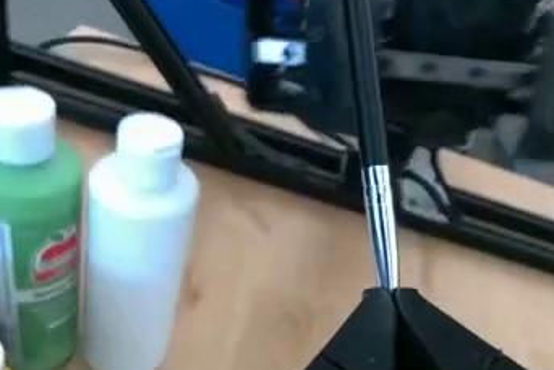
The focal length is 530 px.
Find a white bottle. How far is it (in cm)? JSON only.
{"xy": [141, 242], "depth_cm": 23.9}
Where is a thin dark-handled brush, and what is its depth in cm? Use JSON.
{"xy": [365, 119], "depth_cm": 11.7}
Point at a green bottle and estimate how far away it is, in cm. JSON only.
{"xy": [21, 226], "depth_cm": 22.3}
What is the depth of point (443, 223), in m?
0.508
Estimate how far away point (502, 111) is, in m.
0.231
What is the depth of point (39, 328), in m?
0.270
